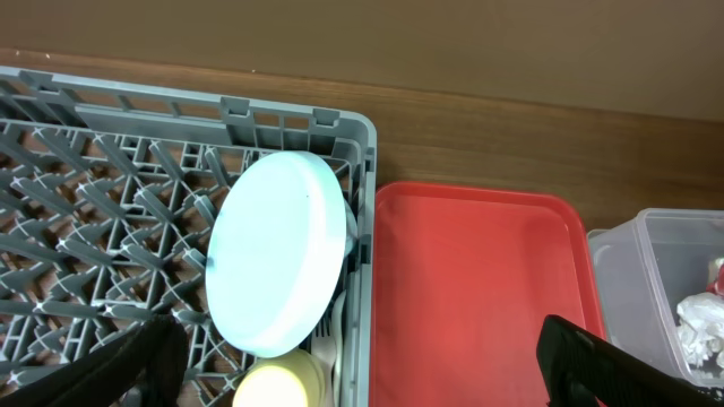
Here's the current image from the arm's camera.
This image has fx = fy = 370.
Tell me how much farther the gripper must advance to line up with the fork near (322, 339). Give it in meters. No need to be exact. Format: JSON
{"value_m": 0.20}
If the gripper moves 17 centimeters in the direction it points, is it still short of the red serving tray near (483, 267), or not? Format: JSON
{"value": true}
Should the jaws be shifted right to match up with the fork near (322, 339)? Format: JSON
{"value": false}
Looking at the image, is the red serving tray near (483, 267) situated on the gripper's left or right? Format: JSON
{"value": "right"}
